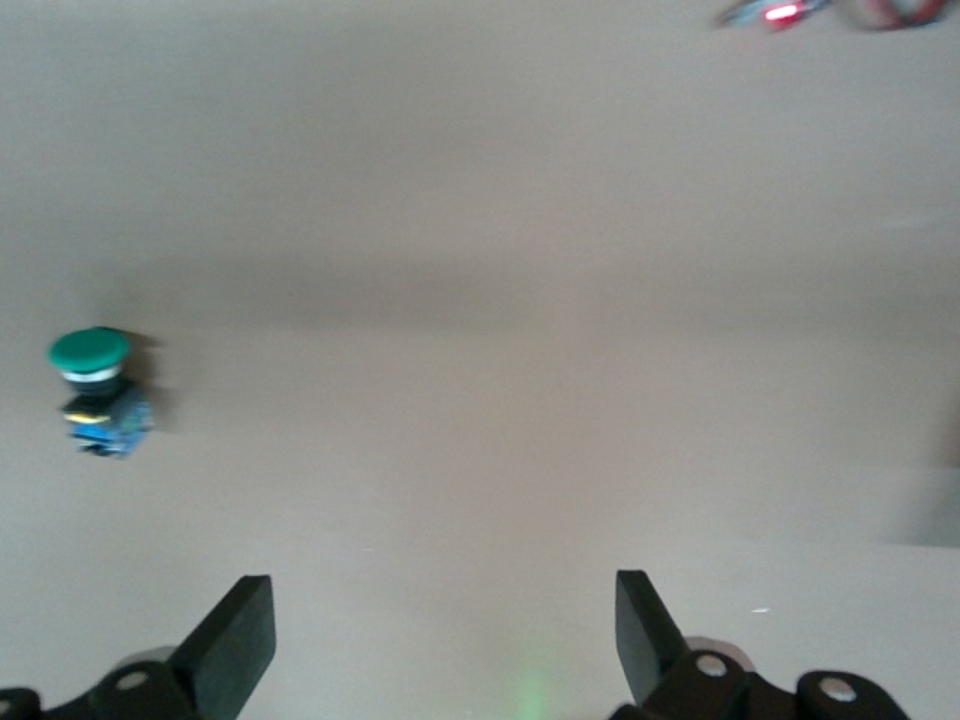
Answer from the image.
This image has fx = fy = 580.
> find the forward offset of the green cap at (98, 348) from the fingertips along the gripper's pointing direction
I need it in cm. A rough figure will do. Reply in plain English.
Along the gripper's pointing direction, the green cap at (98, 348) lies ahead of the fingertips by 18 centimetres.
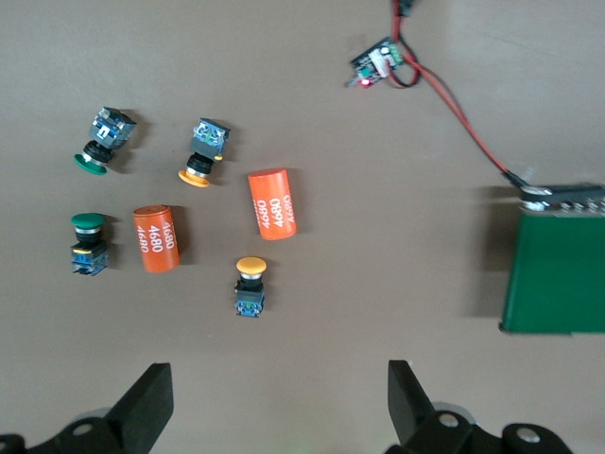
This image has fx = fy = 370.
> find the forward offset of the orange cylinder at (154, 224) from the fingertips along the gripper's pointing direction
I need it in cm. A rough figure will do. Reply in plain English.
Along the gripper's pointing direction, the orange cylinder at (154, 224) lies ahead of the fingertips by 30 centimetres.
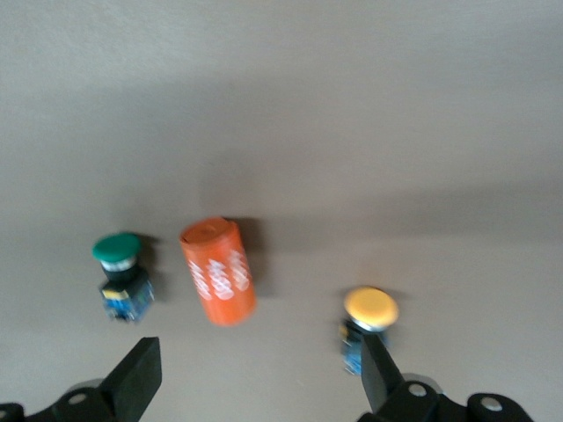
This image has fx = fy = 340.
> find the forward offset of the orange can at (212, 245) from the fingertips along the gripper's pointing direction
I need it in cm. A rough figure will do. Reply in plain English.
Along the gripper's pointing direction, the orange can at (212, 245) lies ahead of the fingertips by 9 centimetres.
